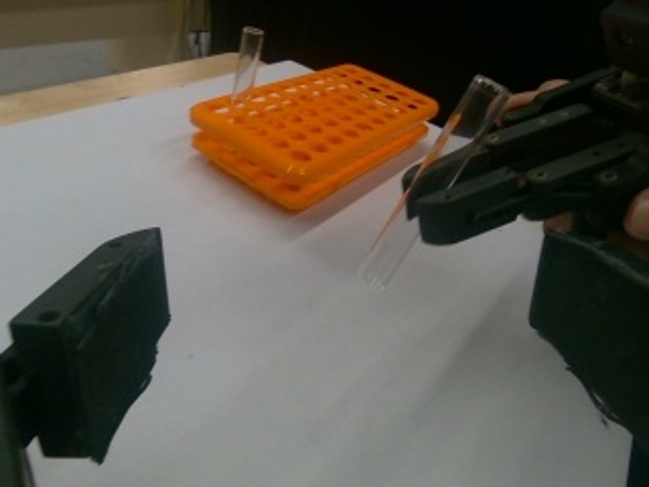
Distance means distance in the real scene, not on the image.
distance the spot at pixel [530, 128] to the spot at pixel [325, 53]	46 inches
proximity winner the spot at pixel [242, 252] vs the spot at pixel [510, 453]	the spot at pixel [510, 453]
the spot at pixel [530, 128] camera depth	8 inches
depth reading for the spot at pixel [260, 258]	12 inches
